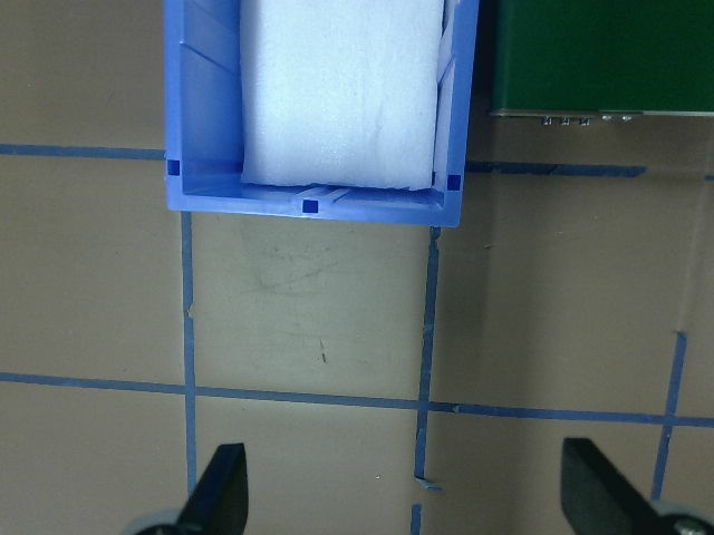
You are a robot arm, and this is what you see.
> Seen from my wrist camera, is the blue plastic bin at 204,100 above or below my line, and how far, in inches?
Up 6.1 in
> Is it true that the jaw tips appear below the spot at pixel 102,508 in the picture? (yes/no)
No
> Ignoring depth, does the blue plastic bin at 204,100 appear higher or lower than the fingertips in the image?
Higher
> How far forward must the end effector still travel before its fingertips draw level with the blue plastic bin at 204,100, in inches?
Roughly 9.3 in
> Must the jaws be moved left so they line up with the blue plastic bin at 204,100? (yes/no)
Yes
